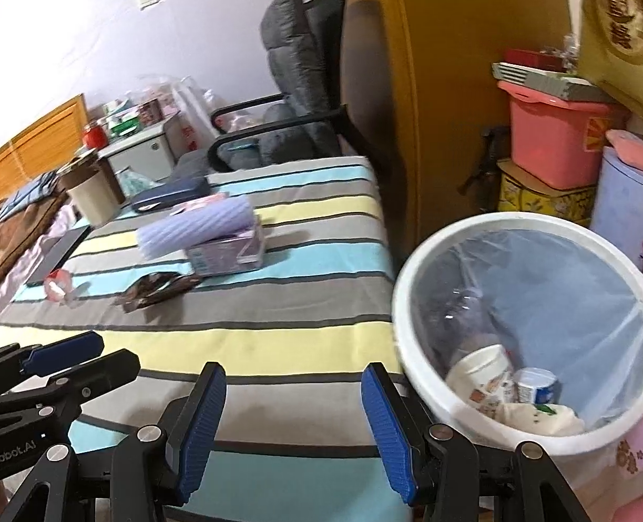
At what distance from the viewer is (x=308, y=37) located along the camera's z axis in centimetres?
51.1

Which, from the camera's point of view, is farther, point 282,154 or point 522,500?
point 282,154

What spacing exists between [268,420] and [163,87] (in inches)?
49.20

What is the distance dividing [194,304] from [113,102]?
134.1 centimetres

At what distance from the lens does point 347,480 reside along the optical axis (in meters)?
0.148

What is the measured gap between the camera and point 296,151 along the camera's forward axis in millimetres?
643

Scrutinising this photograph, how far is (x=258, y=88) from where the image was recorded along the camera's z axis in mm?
1203

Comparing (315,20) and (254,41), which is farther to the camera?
(254,41)

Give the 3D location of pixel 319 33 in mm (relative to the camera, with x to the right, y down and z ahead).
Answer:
(9, -450, 522)

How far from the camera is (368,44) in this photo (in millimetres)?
668

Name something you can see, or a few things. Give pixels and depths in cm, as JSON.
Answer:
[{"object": "white bin", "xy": [418, 378], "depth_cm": 18.5}]

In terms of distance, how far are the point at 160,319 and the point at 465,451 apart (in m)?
0.281

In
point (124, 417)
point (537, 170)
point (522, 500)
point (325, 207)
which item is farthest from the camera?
point (537, 170)

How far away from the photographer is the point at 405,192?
0.774 meters

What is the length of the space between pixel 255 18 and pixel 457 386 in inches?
56.02

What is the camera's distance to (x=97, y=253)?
411 mm

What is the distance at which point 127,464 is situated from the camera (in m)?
0.055

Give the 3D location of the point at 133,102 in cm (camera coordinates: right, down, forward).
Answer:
(-74.7, -67.9, 105.2)
